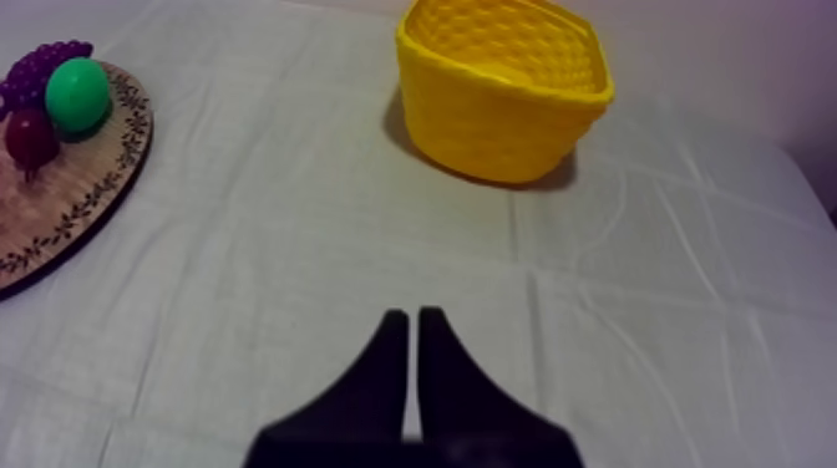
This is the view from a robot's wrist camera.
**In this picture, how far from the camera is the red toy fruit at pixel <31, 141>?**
approx. 11.3 inches

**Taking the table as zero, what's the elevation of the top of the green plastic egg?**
approx. 2.4 inches

